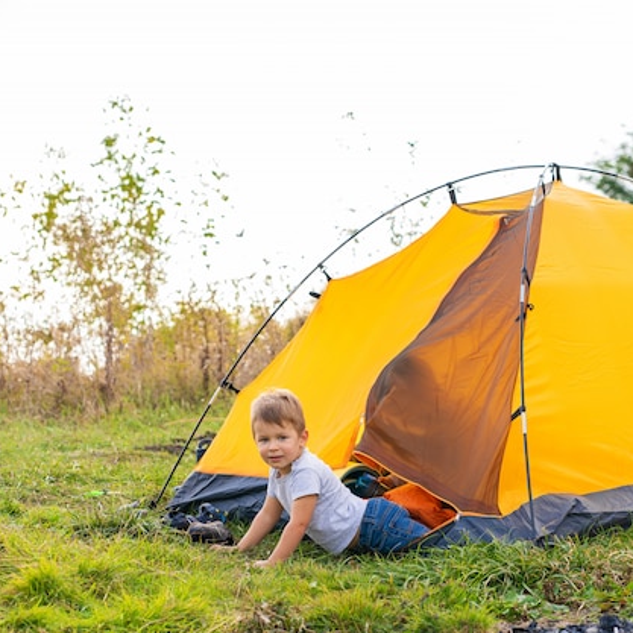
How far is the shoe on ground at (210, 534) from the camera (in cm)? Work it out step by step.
Opposite edges: (187, 530), (232, 534)
Actual size ≈ 19.7 cm
Size in the image = sqrt((232 - 187)^2 + (534 - 530)^2) = 45 px
Focal length ≈ 1010 px
Distance from the camera = focal length * actual size / size in the image = 1010 * 19.7 / 45 = 442.2 cm
